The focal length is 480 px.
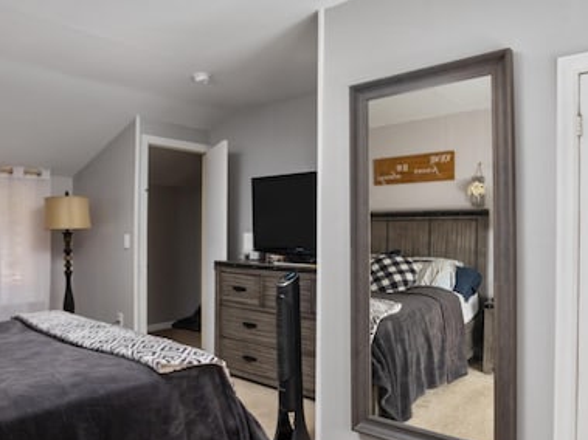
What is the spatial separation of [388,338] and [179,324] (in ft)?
13.5

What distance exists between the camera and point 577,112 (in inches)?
69.4

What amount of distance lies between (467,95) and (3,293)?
430 cm

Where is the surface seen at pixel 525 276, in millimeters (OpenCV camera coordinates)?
(897, 223, 1860)

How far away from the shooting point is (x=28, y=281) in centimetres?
452

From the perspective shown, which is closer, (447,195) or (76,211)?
(447,195)

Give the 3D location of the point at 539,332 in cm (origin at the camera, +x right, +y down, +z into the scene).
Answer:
(93, 43, 182)

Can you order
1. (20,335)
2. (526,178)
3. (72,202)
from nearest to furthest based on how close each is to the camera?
(526,178)
(20,335)
(72,202)

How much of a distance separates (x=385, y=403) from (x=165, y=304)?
4.22 metres

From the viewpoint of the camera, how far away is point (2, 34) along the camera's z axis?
2.85 m

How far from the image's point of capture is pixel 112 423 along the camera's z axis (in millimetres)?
1545

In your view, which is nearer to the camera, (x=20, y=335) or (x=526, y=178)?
(x=526, y=178)

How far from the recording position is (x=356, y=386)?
7.57 feet

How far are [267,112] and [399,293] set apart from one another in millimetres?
2620

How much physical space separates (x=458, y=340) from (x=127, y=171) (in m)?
3.36

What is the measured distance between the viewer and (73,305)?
466 centimetres

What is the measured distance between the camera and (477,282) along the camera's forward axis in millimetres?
1990

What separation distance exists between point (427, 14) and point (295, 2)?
0.68 meters

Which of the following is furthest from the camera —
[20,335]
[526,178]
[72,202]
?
[72,202]

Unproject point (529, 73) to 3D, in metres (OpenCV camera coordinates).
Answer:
(0.91, -0.56, 1.88)

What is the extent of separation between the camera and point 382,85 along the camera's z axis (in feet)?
7.54

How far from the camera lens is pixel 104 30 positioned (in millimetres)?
2803

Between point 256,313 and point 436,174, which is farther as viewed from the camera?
point 256,313
